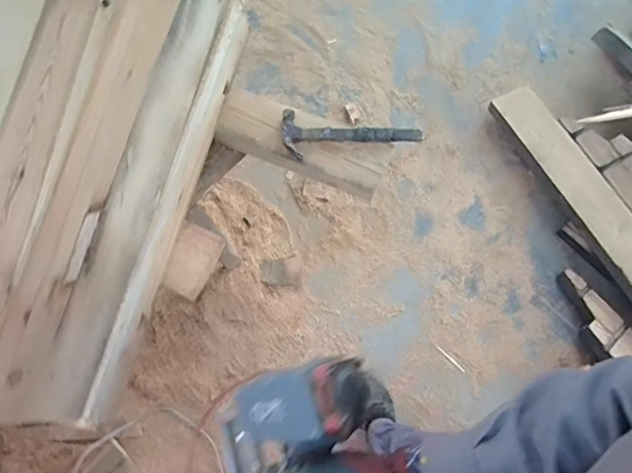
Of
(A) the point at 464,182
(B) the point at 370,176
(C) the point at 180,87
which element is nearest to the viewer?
(C) the point at 180,87

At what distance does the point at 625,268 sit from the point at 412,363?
2.362 feet

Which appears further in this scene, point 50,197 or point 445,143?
point 445,143

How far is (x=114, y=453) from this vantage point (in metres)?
1.306

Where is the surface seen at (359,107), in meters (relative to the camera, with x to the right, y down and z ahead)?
(0.163, -0.481, 1.758)

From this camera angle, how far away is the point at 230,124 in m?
1.106

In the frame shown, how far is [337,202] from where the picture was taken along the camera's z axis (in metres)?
1.613

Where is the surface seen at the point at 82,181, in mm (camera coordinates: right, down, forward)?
(-350, -82, 705)

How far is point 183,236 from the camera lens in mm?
1005

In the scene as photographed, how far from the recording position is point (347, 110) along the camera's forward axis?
175.5 centimetres

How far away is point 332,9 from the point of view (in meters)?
1.887

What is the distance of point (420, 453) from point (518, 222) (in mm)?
1330

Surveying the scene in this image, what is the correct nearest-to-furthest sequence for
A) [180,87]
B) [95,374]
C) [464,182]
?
1. [95,374]
2. [180,87]
3. [464,182]

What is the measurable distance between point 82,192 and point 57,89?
14.9 cm

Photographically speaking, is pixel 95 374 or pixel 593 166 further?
pixel 593 166

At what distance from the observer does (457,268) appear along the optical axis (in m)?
1.556

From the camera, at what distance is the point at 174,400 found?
1.376 m

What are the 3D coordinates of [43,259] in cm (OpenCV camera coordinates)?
(-37.9, 3.2, 65.4)

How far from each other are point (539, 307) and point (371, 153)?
83.3cm

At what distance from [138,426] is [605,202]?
159.4cm

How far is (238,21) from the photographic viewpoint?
3.602 feet

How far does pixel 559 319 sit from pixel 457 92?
0.903 metres

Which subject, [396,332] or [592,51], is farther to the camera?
[592,51]
